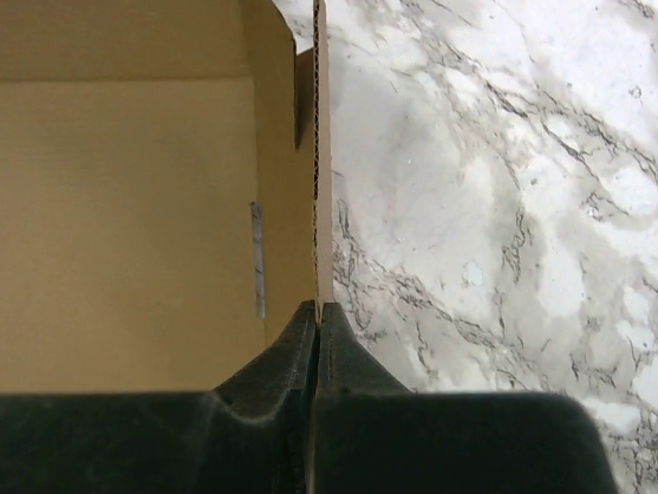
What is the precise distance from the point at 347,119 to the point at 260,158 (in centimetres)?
5.4

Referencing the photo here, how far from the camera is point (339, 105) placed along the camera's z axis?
254 mm

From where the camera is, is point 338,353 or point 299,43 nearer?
point 338,353

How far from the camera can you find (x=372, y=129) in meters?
0.256

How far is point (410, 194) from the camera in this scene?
0.258 m

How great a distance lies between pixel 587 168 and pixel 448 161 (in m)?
0.086

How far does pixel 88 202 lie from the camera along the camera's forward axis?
0.783ft

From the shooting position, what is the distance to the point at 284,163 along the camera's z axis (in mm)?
214

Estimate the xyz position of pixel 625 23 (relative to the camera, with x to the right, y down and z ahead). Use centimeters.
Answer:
(17.7, -13.4, 26.9)

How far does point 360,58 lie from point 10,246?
20.8 cm

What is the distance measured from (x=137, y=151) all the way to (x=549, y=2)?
246mm

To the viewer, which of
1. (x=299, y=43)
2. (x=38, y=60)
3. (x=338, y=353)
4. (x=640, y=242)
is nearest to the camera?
(x=338, y=353)

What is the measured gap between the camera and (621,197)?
27.0 cm

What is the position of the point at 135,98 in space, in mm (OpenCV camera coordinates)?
(-99, -76, 239)

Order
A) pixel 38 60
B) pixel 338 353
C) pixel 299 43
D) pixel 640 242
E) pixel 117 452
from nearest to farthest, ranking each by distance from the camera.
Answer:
pixel 117 452, pixel 338 353, pixel 38 60, pixel 299 43, pixel 640 242

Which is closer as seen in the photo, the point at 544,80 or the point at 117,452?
the point at 117,452

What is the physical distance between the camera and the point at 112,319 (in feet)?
0.787

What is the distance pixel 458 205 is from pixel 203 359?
0.535 ft

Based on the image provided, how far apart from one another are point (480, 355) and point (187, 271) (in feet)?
0.557

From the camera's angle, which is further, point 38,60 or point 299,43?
point 299,43

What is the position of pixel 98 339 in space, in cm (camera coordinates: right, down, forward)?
(-11.8, 4.8, 24.0)

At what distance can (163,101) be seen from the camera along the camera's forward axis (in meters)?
0.240

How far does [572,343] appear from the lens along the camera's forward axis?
269 millimetres
